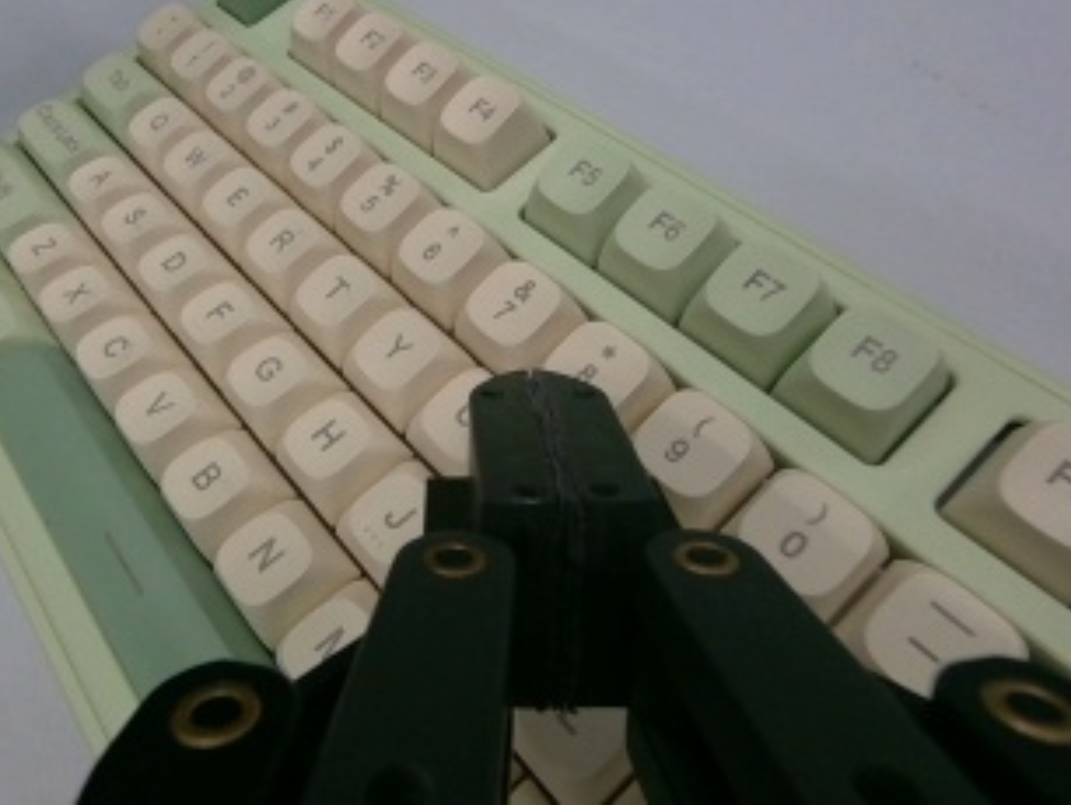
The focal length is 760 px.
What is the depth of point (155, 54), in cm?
19.2
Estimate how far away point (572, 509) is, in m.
0.075
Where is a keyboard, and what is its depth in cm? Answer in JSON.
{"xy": [309, 225], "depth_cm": 15.0}
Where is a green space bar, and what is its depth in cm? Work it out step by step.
Location: (162, 610)
Edge pixels: (61, 554), (155, 492)
Size in the image = sqrt((155 - 61)^2 + (554 - 492)^2) = 113 px
Real size: about 1.8 cm
Depth = focal length * real size / size in the image = 760 * 1.8 / 113 = 12.1 cm
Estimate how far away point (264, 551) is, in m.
0.117
